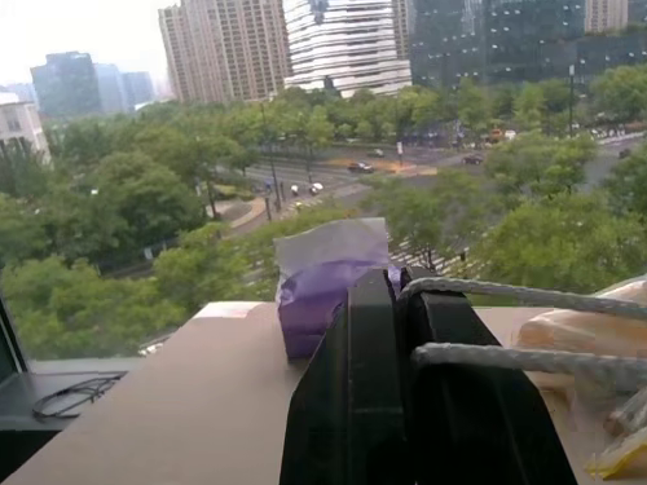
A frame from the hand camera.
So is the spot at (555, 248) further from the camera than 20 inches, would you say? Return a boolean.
True

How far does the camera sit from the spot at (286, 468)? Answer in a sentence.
The depth of the spot at (286, 468) is 2.4 inches.

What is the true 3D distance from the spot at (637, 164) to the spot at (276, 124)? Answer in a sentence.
The Euclidean distance from the spot at (637, 164) to the spot at (276, 124) measures 28.0 inches.

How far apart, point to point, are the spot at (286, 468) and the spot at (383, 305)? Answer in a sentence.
Between the spot at (286, 468) and the spot at (383, 305), the distance is 1.1 inches.

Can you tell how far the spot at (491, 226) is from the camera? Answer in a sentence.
Relative to the camera, the spot at (491, 226) sits at a depth of 40.4 inches.

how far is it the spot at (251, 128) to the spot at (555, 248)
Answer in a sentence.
The real-world distance between the spot at (251, 128) and the spot at (555, 248) is approximately 26.5 inches.

